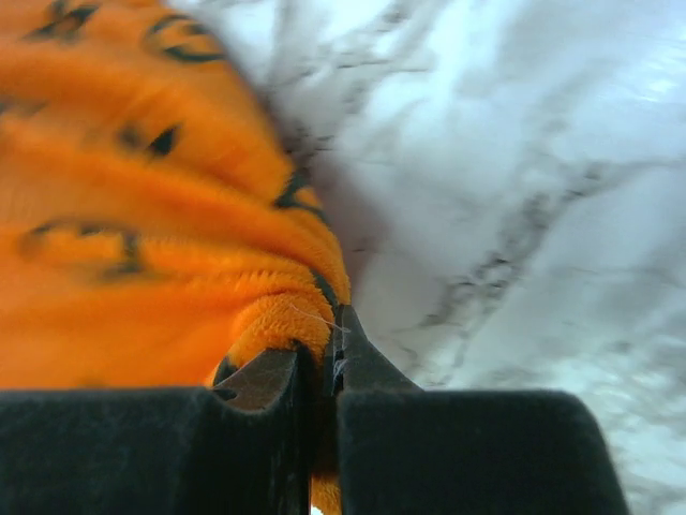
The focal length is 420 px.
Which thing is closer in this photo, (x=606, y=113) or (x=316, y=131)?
(x=606, y=113)

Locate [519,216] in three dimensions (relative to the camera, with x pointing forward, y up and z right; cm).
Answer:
(16.2, 1.7, 6.7)

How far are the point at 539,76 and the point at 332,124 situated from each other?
98mm

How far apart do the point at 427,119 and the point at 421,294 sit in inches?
3.11

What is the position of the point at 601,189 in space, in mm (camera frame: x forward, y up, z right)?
(142, 24, 87)

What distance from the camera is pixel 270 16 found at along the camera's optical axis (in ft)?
0.723

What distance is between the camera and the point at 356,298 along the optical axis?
22.8cm

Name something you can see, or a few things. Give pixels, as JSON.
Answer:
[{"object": "pillowcase", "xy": [140, 215]}]

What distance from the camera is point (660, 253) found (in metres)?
0.136

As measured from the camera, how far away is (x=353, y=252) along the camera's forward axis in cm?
22.2

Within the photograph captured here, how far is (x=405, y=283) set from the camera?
0.205m

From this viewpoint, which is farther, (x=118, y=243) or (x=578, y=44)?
(x=118, y=243)

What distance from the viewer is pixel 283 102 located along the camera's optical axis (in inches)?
8.99

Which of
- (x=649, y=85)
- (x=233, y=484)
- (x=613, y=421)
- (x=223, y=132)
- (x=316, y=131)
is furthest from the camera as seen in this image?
(x=316, y=131)

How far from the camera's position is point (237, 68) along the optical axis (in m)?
0.246

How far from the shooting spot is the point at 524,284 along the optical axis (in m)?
0.168

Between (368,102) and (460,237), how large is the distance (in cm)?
7.5

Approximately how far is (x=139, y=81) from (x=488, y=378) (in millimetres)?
214
